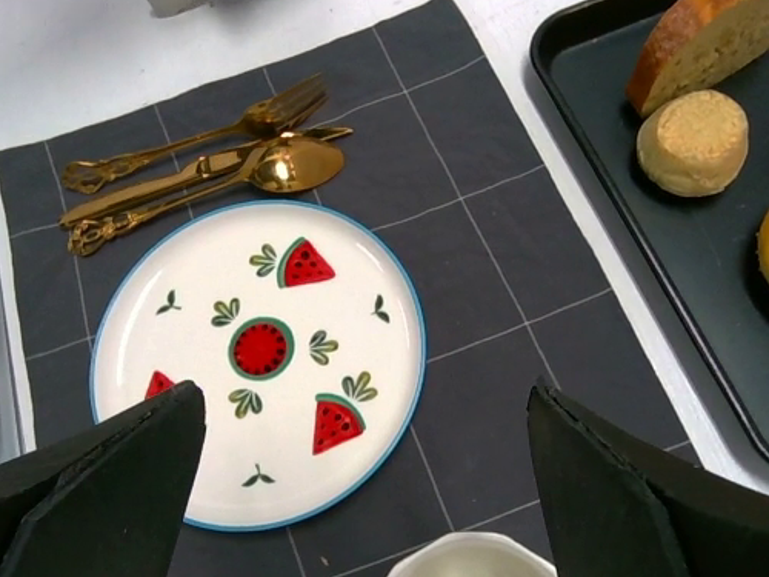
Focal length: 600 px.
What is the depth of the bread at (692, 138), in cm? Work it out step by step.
Real size: about 6.3 cm
Edges: (692, 93), (692, 196)
Size in pixels = 196 - 93 = 103 px
Distance from the camera = focal length * real size / size in pixels = 600 * 6.3 / 103 = 36.7 cm
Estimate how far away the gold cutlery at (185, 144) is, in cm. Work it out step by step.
Real size: about 20.0 cm
Edges: (68, 187), (326, 94)
Size in pixels = sqrt((326 - 68)^2 + (187 - 94)^2) = 274 px
Distance from the camera = focal length * real size / size in pixels = 600 * 20.0 / 274 = 43.8 cm
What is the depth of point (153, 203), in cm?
42.6
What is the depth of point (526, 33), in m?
0.44
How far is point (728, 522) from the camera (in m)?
0.07
